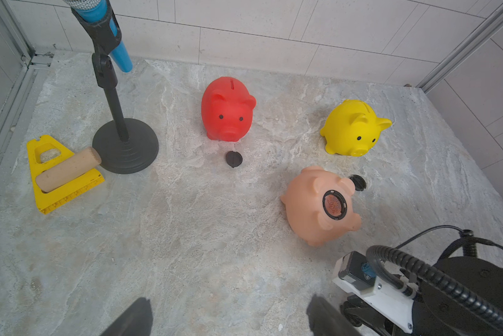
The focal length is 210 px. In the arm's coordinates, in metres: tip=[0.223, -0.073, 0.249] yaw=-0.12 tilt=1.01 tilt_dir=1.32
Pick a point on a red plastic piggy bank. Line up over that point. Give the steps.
Red plastic piggy bank: pixel (229, 102)
Where the gripper would land: (197, 311)
Error right in the image ≈ 0.027 m
Error up in the image ≈ 0.300 m
Image right, in the arm's axes = (cos(yaw), sin(yaw)) = (cos(-0.12), sin(-0.12)) = (0.993, -0.120)
Image up, in the arm's axes = (-sin(yaw), cos(yaw)) = (0.120, 0.993)
Move = error right × image right + error up × image up = 0.027 × (0.993, -0.120) + 0.300 × (0.120, 0.993) = (0.063, 0.295) m
Target = tip + move = (0.223, -0.073) + (0.063, 0.295) = (0.286, 0.222) m
Distance to move = √(0.063² + 0.295²) = 0.302 m
Already lined up (within 0.02 m)? 0.302 ≥ 0.02, so no
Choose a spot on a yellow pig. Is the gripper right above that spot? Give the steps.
Yellow pig: pixel (352, 129)
Where the gripper would land: (197, 311)
Error right in the image ≈ 0.287 m
Error up in the image ≈ 0.303 m
Image right, in the arm's axes = (cos(yaw), sin(yaw)) = (cos(-0.12), sin(-0.12)) = (0.993, -0.120)
Image up, in the arm's axes = (-sin(yaw), cos(yaw)) = (0.120, 0.993)
Move = error right × image right + error up × image up = 0.287 × (0.993, -0.120) + 0.303 × (0.120, 0.993) = (0.321, 0.266) m
Target = tip + move = (0.223, -0.073) + (0.321, 0.266) = (0.544, 0.193) m
Distance to move = √(0.321² + 0.266²) = 0.417 m
Lined up (within 0.02 m)? 0.417 ≥ 0.02, so no
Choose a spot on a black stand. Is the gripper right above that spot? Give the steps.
Black stand: pixel (125, 140)
Where the gripper would land: (197, 311)
Error right in the image ≈ -0.146 m
Error up in the image ≈ 0.245 m
Image right, in the arm's axes = (cos(yaw), sin(yaw)) = (cos(-0.12), sin(-0.12)) = (0.993, -0.120)
Image up, in the arm's axes = (-sin(yaw), cos(yaw)) = (0.120, 0.993)
Move = error right × image right + error up × image up = -0.146 × (0.993, -0.120) + 0.245 × (0.120, 0.993) = (-0.116, 0.261) m
Target = tip + move = (0.223, -0.073) + (-0.116, 0.261) = (0.107, 0.188) m
Distance to move = √((-0.116)² + 0.261²) = 0.286 m
Lined up (within 0.02 m)? 0.286 ≥ 0.02, so no
